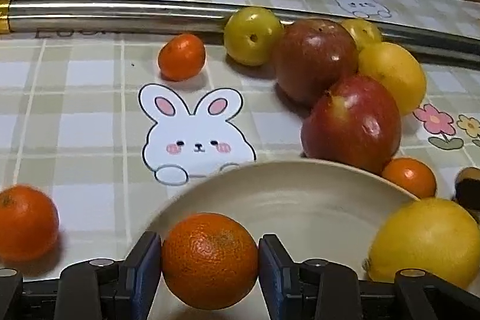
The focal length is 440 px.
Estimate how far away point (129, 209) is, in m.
0.241
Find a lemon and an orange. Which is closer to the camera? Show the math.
Lemon: pixel (434, 235), depth ≈ 18.4 cm
Orange: pixel (210, 257), depth ≈ 14.1 cm
Compare the depths: 14.1 < 18.4
Answer: orange
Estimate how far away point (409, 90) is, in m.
0.301
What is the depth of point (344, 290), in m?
0.091
